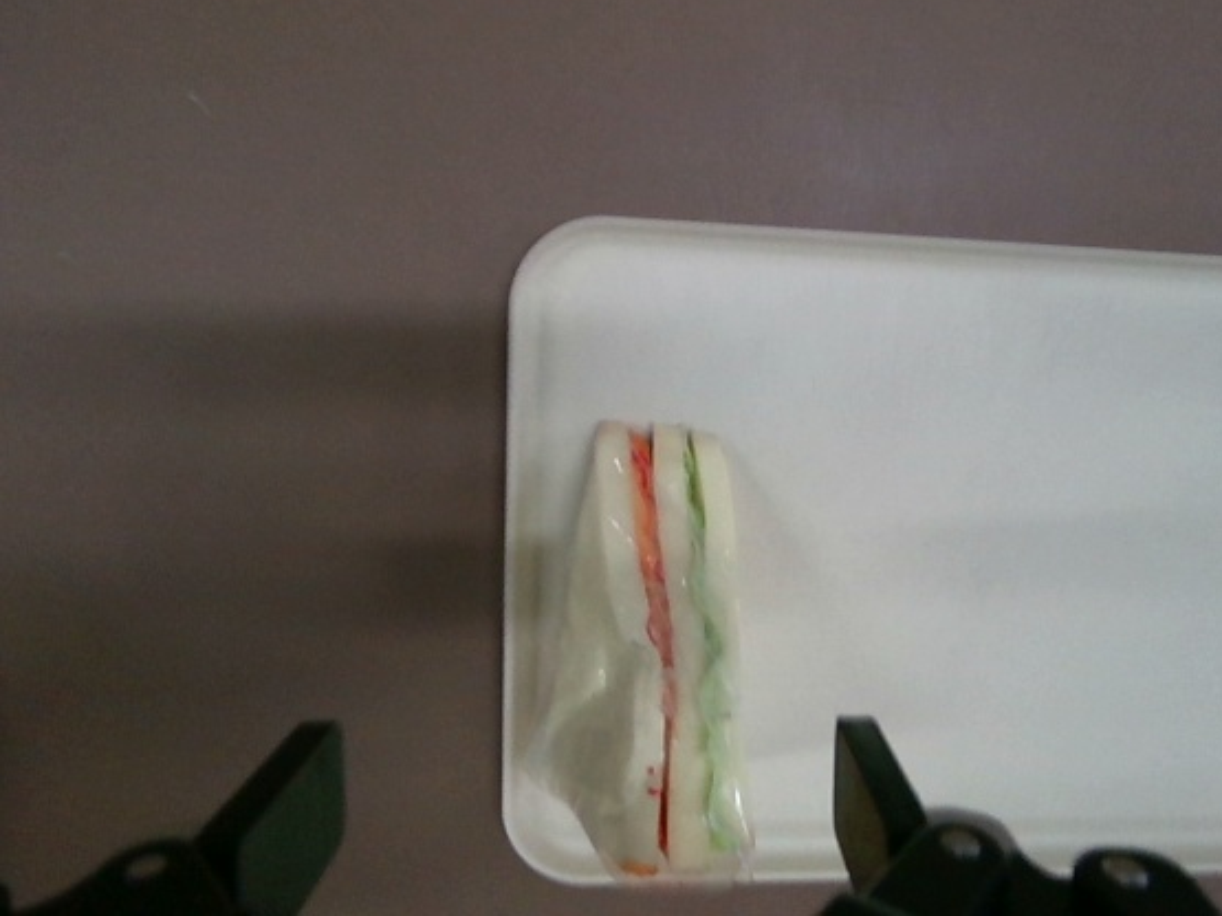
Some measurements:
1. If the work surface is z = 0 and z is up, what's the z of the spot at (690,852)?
2.4 centimetres
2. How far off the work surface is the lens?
32.5 centimetres
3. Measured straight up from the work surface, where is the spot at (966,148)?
0.0 centimetres
